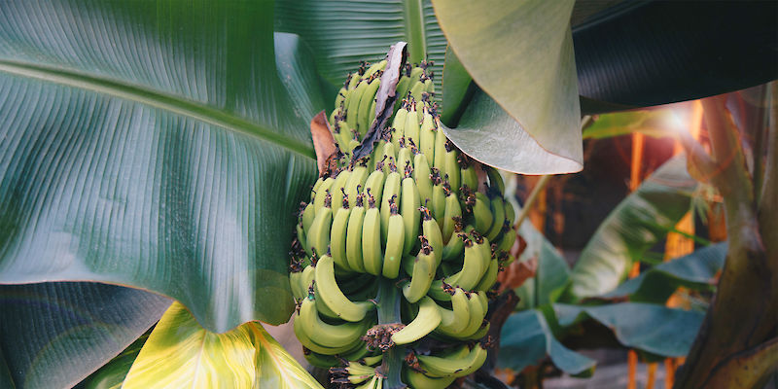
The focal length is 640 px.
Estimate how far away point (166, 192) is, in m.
1.058
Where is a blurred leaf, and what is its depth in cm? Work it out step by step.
Position in the image: (640, 324)
Endpoints: (554, 310), (696, 334)
Apparent size = √((696 - 554)² + (334 - 310)²) = 144 px
True size ≈ 46.8 cm
Distance from the camera = focal length × true size / apparent size = 640 × 46.8 / 144 = 208.0 cm
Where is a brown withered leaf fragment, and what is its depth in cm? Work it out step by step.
Position in the image: (383, 100)
Endpoints: (352, 164), (404, 42)
Apparent size = √((404 - 352)² + (164 - 42)²) = 133 px
True size ≈ 23.4 cm
Distance from the camera = focal length × true size / apparent size = 640 × 23.4 / 133 = 112.6 cm
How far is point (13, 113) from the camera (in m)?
0.988
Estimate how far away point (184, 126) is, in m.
1.127
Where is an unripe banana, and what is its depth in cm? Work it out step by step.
Position in the image: (371, 238)
Endpoints: (369, 191), (372, 274)
Apparent size = √((372 - 369)² + (274 - 191)²) = 83 px
True size ≈ 13.5 cm
Distance from the camera = focal length × true size / apparent size = 640 × 13.5 / 83 = 104.1 cm
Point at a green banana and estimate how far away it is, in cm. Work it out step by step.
Position in the image: (409, 210)
Endpoints: (408, 165), (409, 252)
Apparent size = √((409 - 408)² + (252 - 165)²) = 87 px
True size ≈ 14.3 cm
Distance from the camera = focal length × true size / apparent size = 640 × 14.3 / 87 = 105.2 cm
